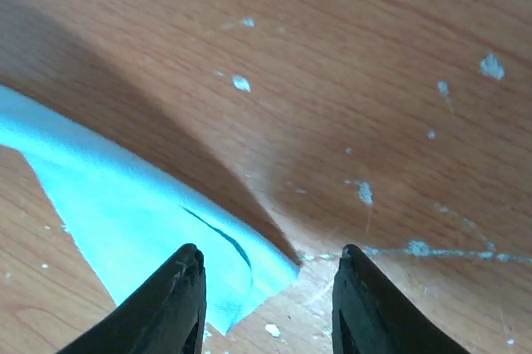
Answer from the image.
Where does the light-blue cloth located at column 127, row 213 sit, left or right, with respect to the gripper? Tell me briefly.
Pretty sure it's left.
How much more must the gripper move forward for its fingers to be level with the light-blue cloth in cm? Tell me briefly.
3.7 centimeters forward.
